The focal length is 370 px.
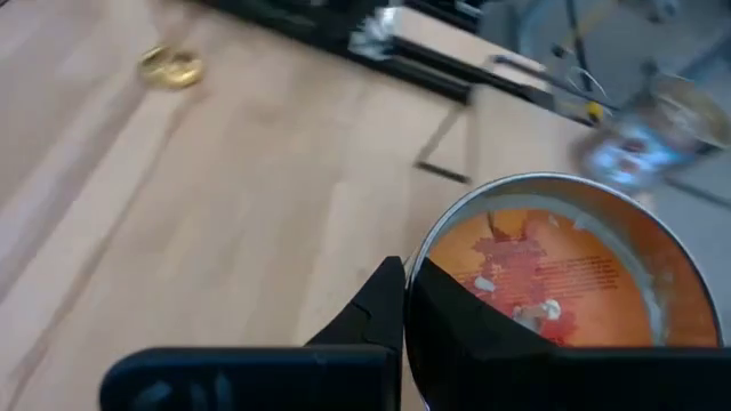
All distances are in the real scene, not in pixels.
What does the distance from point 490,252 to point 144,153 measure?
391mm

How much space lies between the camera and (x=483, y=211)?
129 mm

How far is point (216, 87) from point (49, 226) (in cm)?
23.3

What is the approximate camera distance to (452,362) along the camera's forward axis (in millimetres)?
64

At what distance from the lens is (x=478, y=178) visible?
1.024 ft

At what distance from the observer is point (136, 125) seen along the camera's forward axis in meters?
0.40

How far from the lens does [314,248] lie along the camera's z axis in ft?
1.30

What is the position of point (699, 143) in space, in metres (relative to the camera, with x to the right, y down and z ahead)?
(0.259, -0.050, 0.284)

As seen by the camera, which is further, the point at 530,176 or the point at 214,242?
the point at 214,242

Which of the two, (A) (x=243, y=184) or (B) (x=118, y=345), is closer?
(B) (x=118, y=345)

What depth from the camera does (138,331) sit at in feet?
1.02

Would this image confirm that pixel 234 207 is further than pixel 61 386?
Yes

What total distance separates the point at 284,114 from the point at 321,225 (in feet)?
0.52

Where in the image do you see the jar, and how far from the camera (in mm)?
[557,275], 129 mm

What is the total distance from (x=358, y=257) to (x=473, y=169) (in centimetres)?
16.3

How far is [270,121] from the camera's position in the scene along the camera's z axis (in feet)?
1.50

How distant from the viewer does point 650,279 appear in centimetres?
13.0

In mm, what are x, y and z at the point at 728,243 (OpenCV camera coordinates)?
(2075, 212, 2098)
